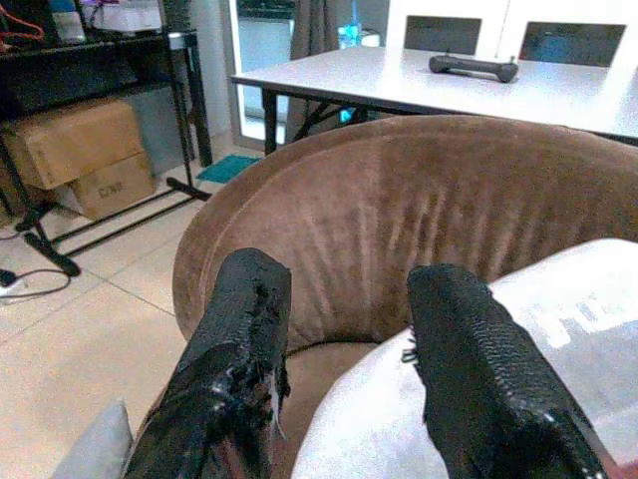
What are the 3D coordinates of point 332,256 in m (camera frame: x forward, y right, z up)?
(0.597, 0.016, -0.028)

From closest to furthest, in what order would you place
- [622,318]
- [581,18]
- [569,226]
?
1. [622,318]
2. [569,226]
3. [581,18]

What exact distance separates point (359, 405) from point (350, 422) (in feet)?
0.054

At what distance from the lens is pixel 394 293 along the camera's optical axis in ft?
1.991

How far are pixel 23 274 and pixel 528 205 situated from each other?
151.9cm

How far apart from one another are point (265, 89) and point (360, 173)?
40.2 cm

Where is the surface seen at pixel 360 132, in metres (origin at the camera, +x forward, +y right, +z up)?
(0.623, 0.060, 0.163)

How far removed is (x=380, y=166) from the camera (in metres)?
0.592

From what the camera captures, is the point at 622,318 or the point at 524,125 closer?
the point at 622,318

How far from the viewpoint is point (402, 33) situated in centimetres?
123.0

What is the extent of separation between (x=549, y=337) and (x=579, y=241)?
29.1 cm

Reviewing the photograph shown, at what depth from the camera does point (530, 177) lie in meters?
0.522

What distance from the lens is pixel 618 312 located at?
0.237m

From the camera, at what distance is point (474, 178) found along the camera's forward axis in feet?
1.806

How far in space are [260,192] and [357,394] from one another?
30.7 cm

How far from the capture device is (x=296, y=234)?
0.577 m

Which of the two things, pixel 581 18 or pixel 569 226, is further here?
pixel 581 18

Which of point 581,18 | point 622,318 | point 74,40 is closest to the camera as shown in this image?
point 622,318

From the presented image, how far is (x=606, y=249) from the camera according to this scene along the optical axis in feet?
1.080

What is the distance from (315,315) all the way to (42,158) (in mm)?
1285

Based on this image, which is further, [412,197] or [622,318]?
[412,197]

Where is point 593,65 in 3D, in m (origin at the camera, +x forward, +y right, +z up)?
(1.022, 0.688, 0.439)

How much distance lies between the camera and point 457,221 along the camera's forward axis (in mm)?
556
